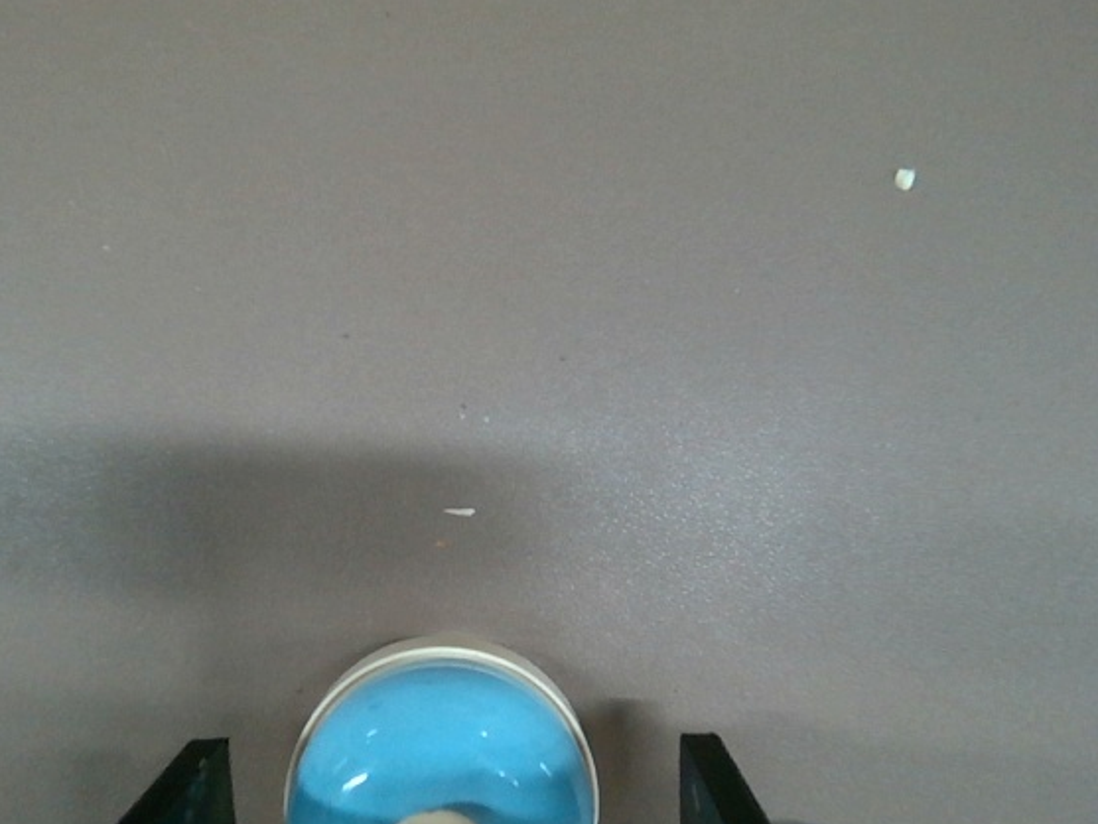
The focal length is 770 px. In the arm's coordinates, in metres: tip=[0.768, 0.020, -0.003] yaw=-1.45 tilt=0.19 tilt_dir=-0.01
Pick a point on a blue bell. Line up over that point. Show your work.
Blue bell: at (442, 813)
Where the gripper would land: (454, 749)
Error right in the picture ≈ -0.001 m
Error up in the picture ≈ -0.001 m
Picture right, in the arm's axes = (cos(yaw), sin(yaw)) = (cos(-1.45), sin(-1.45)) = (0.121, -0.993)
Picture up, in the arm's axes = (-sin(yaw), cos(yaw)) = (0.993, 0.121)
Move = error right * picture right + error up * picture up = -0.001 * (0.121, -0.993) + (-0.001) * (0.993, 0.121) = (-0.001, 0.001) m
Target = tip + move = (0.768, 0.020) + (-0.001, 0.001) = (0.767, 0.021) m
Length of the move = sqrt((-0.001)^2 + 0.001^2) = 0.001 m
Lined up already (within 0.02 m)? 0.001 < 0.02, so yes
